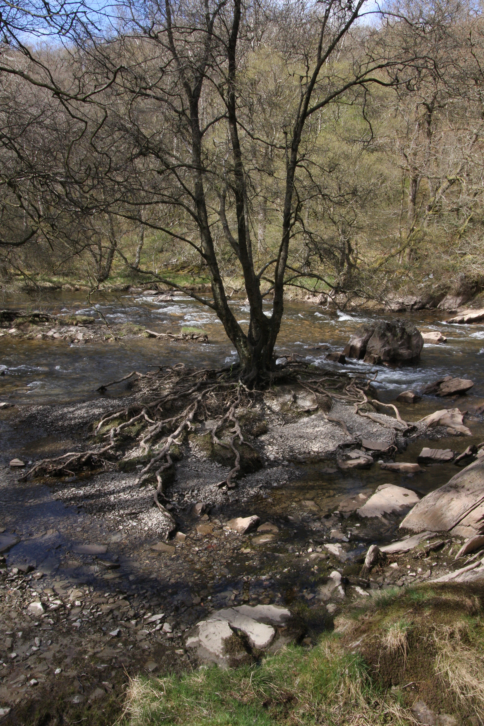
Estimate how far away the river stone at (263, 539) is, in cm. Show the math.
Edge pixels: (251, 541), (276, 537)
Real span ≈ 25.1 cm
Apparent span = √((276 - 251)² + (541 - 537)²) = 25 px
Focal length ≈ 460 px
Depth = focal length · real span / apparent span = 460 · 25.1 / 25 = 461.8 cm
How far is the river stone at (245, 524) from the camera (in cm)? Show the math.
Edge pixels: (226, 524), (260, 519)
Real span ≈ 35.3 cm
Apparent span = √((260 - 226)² + (524 - 519)²) = 34 px
Depth = focal length · real span / apparent span = 460 · 35.3 / 34 = 477.6 cm
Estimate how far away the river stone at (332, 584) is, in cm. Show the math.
Edge pixels: (335, 570), (335, 597)
Real span ≈ 22.2 cm
Apparent span = 597 - 570 = 27 px
Depth = focal length · real span / apparent span = 460 · 22.2 / 27 = 378.2 cm
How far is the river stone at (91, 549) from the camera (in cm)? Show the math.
Edge pixels: (72, 549), (107, 549)
Real span ≈ 34.0 cm
Apparent span = 107 - 72 = 35 px
Depth = focal length · real span / apparent span = 460 · 34.0 / 35 = 446.9 cm
